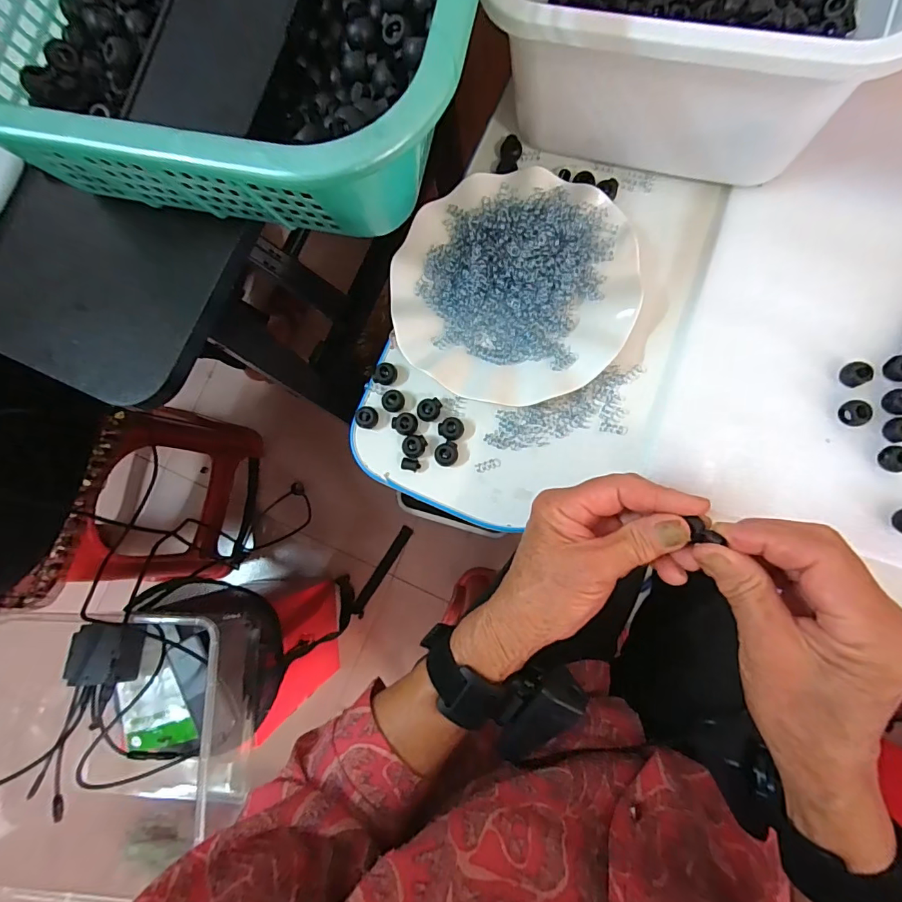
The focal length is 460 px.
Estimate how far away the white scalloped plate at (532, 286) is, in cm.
35.3
